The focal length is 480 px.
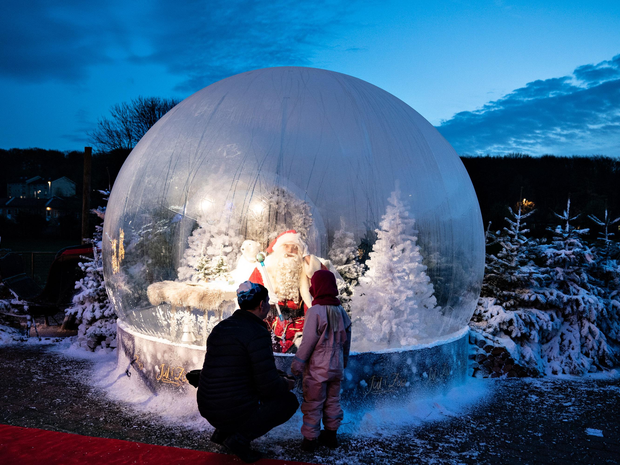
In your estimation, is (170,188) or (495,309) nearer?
(170,188)

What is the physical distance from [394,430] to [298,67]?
4.49 metres

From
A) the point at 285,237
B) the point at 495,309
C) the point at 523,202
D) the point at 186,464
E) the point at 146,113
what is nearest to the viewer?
the point at 186,464

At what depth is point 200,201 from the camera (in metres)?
4.97

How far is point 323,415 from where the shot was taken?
4.38 meters

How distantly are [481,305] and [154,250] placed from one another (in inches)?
207

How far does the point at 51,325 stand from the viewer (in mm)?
9919

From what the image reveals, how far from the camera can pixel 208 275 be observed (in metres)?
4.87

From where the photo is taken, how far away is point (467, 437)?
15.5ft

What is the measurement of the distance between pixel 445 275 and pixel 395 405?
151cm

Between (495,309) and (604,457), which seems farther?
(495,309)

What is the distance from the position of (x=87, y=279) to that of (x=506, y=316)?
6.80 m

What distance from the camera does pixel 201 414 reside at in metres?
4.30

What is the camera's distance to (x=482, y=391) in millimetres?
6159

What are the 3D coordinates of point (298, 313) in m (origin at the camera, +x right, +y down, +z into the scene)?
(-0.12, 0.86, 5.04)

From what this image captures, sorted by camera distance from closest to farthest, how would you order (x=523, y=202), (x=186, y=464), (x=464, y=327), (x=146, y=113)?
(x=186, y=464) → (x=464, y=327) → (x=523, y=202) → (x=146, y=113)

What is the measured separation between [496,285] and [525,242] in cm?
92

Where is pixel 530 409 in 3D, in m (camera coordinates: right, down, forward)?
(2.56, 2.06, 5.64)

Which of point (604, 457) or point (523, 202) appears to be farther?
point (523, 202)

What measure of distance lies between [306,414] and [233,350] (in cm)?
107

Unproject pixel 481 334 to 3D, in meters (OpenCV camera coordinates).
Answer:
(2.53, 1.50, 7.16)

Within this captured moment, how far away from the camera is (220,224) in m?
4.81

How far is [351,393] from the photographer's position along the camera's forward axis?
4.97 meters
